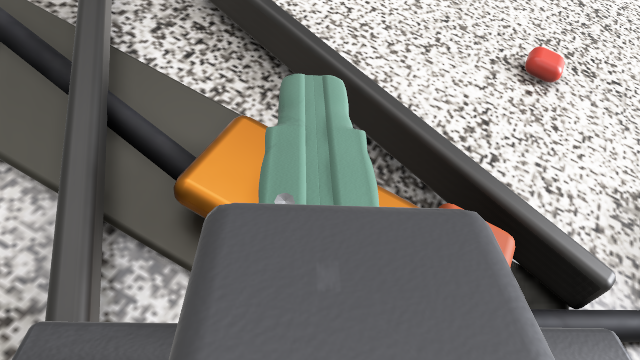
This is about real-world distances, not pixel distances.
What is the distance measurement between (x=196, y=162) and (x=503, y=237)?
114mm

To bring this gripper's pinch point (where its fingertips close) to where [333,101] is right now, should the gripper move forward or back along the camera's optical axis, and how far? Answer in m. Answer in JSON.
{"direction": "back", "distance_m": 0.022}

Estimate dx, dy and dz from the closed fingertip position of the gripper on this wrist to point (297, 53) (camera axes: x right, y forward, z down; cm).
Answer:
(-0.9, 7.9, -3.6)

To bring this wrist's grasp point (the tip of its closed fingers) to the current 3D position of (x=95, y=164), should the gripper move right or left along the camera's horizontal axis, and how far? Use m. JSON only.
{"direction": "left", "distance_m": 0.077}

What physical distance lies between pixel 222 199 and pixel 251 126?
38mm

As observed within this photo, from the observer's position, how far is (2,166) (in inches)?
7.50

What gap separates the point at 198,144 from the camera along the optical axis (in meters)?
0.212

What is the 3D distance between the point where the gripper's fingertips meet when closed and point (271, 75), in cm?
9.8

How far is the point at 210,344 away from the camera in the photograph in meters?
0.036

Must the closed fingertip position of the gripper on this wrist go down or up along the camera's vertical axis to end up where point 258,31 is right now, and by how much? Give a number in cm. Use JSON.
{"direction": "up", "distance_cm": 5.2}

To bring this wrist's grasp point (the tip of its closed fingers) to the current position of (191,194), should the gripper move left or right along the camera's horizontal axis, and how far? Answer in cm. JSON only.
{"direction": "left", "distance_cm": 4.4}

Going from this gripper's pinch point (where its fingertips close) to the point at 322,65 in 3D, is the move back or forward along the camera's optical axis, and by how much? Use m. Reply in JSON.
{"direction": "forward", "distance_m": 0.070}

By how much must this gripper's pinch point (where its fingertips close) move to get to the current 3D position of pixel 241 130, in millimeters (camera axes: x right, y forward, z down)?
(-29, 27, 9)

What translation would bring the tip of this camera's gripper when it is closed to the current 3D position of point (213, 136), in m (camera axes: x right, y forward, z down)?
(-0.046, 0.051, 0.009)

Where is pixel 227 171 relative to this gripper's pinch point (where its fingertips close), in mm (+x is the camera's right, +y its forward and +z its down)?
(-32, 13, 26)

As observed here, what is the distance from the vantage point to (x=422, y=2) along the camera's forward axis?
13.29 inches

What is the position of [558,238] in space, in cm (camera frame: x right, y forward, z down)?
(9.7, 19.3, 2.4)

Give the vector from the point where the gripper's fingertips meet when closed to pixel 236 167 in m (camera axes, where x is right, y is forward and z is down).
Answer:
(-0.029, 0.016, 0.024)

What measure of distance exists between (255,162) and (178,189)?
31 millimetres

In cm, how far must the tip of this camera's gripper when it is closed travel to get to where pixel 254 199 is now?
4.3
